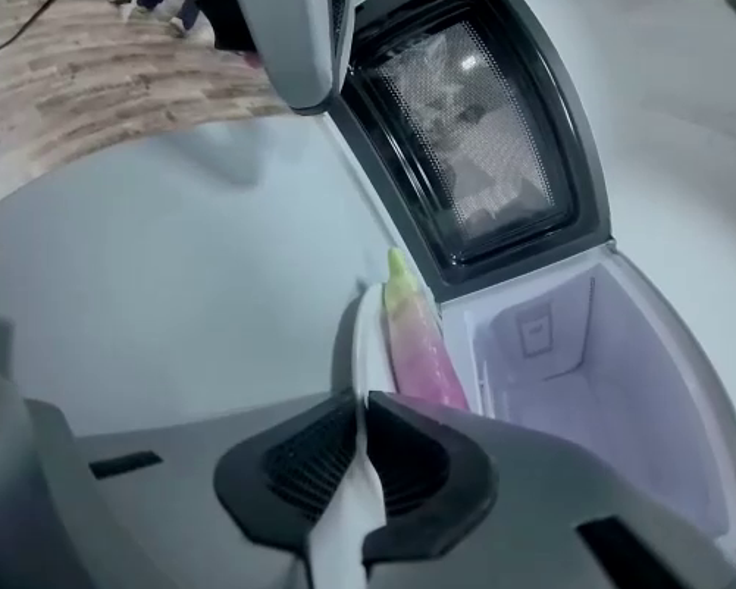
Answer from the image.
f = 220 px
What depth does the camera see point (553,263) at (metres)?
approximately 0.22 metres
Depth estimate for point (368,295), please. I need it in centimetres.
approximately 15 centimetres
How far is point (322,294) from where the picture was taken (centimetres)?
approximately 13 centimetres
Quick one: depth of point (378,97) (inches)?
approximately 7 inches
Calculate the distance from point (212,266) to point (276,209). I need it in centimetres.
approximately 6 centimetres
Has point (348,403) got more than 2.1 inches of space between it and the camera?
yep
